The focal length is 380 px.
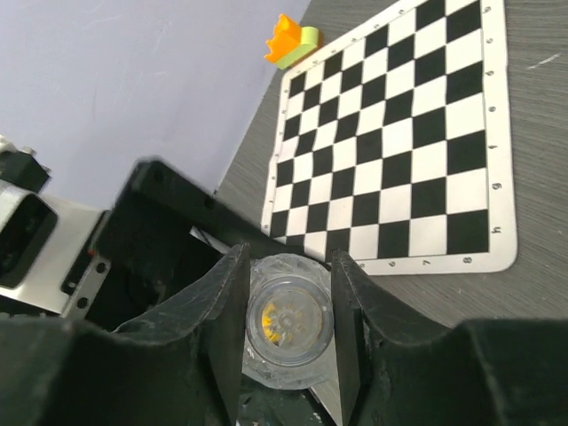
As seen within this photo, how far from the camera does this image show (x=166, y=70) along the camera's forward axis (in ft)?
2.140

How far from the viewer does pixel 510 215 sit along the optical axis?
0.294 metres

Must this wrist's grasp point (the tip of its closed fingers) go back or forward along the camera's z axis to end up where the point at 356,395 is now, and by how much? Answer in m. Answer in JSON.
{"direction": "back", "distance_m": 0.066}

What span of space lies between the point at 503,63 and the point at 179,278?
0.327m

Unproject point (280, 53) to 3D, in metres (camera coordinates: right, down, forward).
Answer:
(-0.004, -0.241, 0.581)

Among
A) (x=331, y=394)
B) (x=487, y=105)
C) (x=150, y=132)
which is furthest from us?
(x=150, y=132)

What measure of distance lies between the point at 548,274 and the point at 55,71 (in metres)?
0.671

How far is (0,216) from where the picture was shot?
165mm

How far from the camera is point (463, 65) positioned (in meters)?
0.366

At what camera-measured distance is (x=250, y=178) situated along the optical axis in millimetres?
616

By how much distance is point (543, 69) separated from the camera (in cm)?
30.6

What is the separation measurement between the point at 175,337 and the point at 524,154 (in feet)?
1.064

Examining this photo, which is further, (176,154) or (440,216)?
(176,154)

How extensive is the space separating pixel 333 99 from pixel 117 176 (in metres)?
0.408

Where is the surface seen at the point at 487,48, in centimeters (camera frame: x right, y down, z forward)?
(19.1, -15.5, 35.0)

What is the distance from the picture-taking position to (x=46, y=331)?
0.116 ft

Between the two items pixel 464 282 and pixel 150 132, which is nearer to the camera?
pixel 464 282

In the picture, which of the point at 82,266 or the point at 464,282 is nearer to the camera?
the point at 82,266

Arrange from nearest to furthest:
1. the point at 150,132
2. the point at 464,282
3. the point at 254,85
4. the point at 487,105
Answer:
the point at 464,282 → the point at 487,105 → the point at 150,132 → the point at 254,85

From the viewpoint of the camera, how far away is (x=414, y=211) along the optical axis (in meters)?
0.362

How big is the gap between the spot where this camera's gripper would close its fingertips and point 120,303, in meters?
0.118

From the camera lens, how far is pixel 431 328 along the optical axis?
2.94 inches

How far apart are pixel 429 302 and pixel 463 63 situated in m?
0.231

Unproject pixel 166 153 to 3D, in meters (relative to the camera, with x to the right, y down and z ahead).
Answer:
(-0.213, -0.107, 0.706)

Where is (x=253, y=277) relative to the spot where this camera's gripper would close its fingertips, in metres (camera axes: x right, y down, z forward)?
(-0.015, 0.008, 0.002)

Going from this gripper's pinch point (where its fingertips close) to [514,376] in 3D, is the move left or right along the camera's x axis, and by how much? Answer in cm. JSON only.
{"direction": "right", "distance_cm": 1.6}

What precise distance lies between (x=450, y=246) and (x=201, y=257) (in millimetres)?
213
